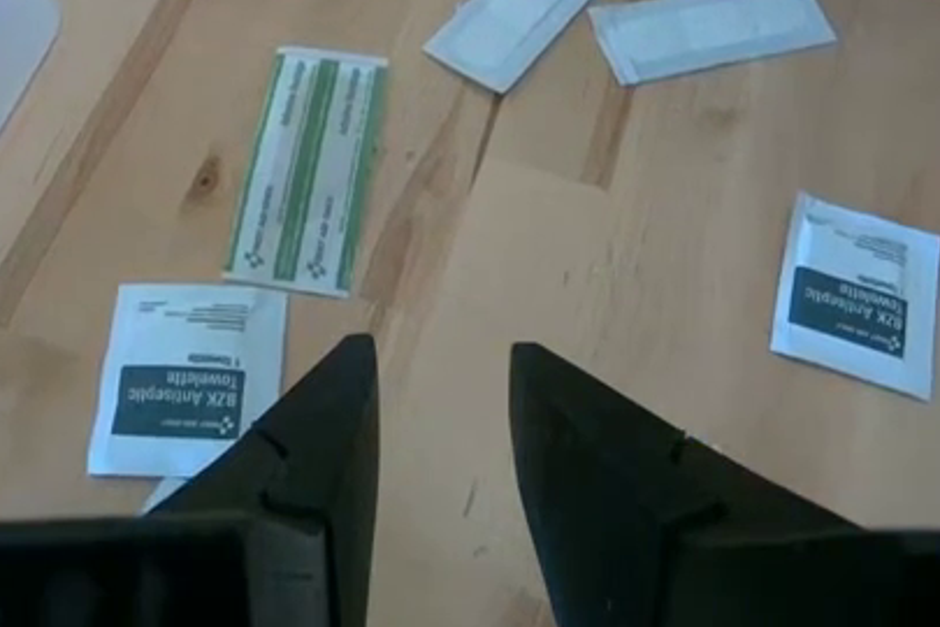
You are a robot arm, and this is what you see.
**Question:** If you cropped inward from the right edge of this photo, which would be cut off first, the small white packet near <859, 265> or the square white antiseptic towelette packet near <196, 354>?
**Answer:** the small white packet

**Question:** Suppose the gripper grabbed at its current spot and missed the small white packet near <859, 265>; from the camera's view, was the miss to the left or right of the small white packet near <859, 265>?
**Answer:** left

